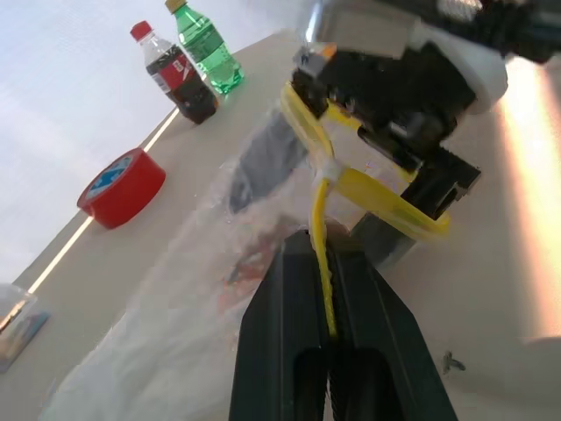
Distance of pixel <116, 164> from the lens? 51.3 cm
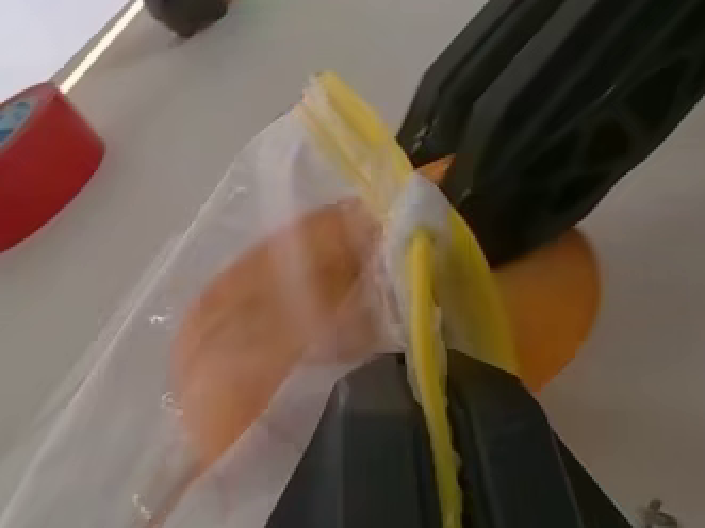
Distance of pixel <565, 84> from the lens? 13.1 cm
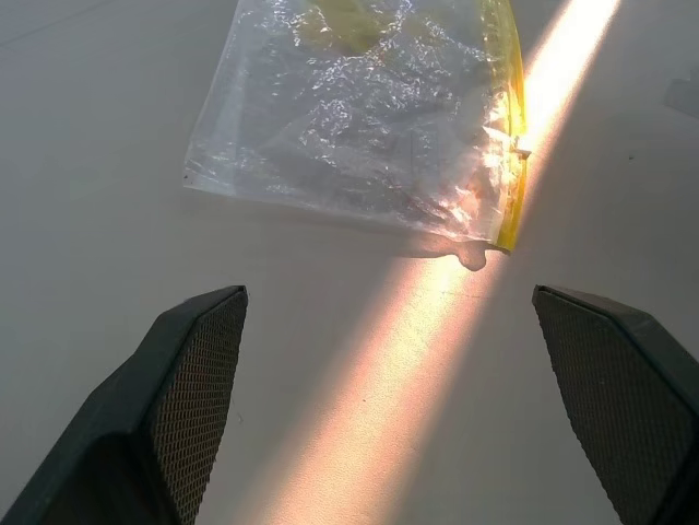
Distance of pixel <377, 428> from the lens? 14.1 cm
